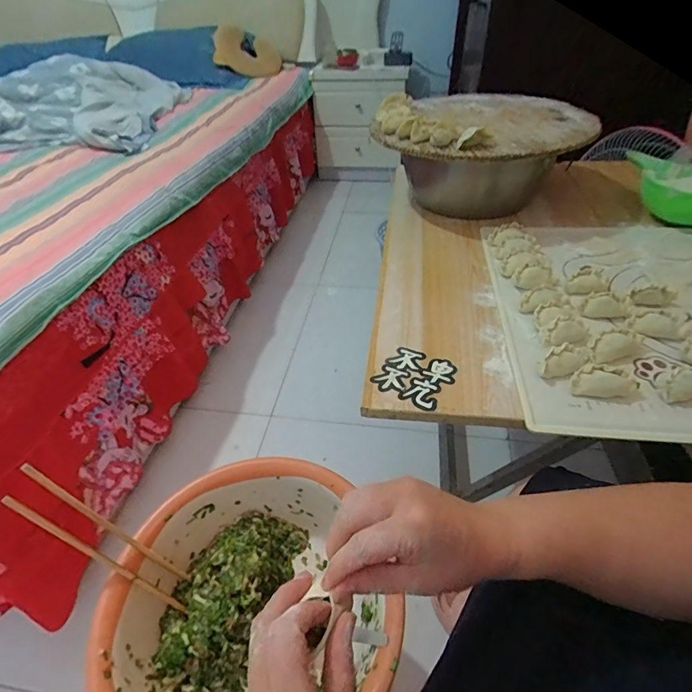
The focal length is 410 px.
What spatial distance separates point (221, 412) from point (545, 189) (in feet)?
3.000

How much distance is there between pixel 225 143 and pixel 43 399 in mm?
947

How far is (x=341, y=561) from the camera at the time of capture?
261 millimetres

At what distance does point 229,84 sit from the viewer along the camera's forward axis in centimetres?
190.8

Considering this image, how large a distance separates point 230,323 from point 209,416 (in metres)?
0.308

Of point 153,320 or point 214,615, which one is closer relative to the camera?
point 214,615

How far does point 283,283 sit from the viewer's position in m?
1.555

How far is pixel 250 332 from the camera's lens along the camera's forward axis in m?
1.290

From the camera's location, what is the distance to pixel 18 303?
0.641 meters

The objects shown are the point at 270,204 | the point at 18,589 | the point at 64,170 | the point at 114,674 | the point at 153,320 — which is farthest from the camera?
the point at 270,204

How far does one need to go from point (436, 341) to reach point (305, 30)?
7.585 feet

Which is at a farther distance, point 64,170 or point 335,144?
point 335,144

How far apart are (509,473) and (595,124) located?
0.588 metres

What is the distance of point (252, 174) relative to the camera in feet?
4.649

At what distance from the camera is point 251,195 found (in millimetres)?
1428

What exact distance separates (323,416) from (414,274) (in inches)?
21.30

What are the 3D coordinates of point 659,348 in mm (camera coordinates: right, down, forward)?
(340, 3, 445)

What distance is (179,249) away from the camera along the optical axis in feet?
3.305

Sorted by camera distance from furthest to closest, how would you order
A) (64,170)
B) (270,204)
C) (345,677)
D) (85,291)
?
(270,204) > (64,170) > (85,291) > (345,677)

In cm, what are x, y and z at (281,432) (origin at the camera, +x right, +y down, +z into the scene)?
(-16.2, 21.9, 103.4)

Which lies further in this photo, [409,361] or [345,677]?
[409,361]

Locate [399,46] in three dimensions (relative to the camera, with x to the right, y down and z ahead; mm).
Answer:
(277, -1552, 2123)

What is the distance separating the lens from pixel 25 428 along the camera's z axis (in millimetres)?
635
